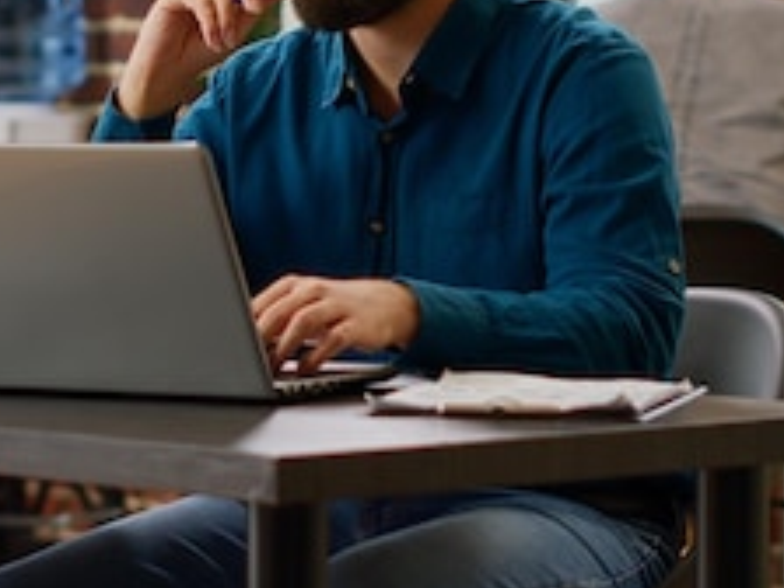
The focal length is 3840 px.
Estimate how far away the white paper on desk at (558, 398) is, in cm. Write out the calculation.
Edge pixels: (383, 390), (689, 401)
Real size ~ 21.8 cm
Size in the image = sqrt((689 - 383)**2 + (401 - 390)**2) = 306 px
Depth = focal length * real size / size in the image = 3840 * 21.8 / 306 = 273.6 cm
